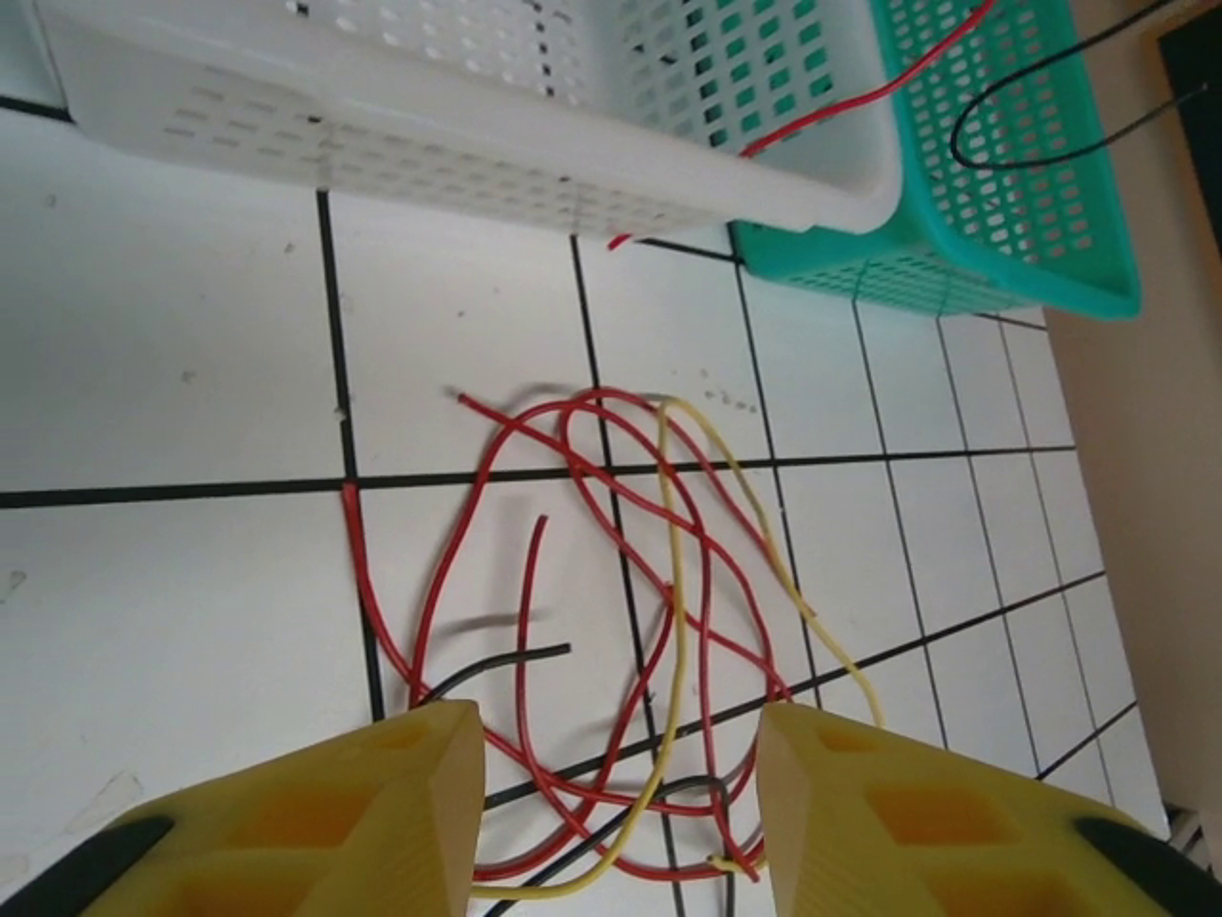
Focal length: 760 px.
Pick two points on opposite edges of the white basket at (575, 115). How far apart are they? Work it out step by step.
Actual size: about 24.1 cm
Edge pixels: (75, 117), (892, 117)
Apparent size = 892 - 75 = 817 px
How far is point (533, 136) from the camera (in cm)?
15.6
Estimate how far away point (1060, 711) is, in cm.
48.8
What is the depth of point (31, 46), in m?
0.192
